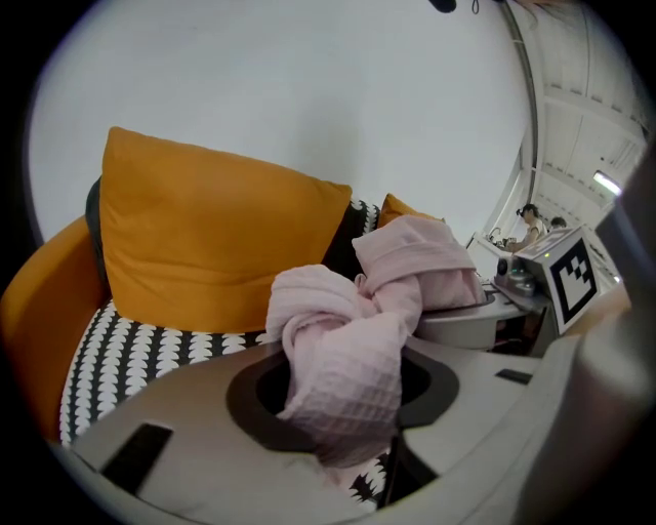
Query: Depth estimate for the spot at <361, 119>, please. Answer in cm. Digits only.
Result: 37.5
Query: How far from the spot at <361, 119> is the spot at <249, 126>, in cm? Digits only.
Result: 32.8
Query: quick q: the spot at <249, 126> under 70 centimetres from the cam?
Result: yes
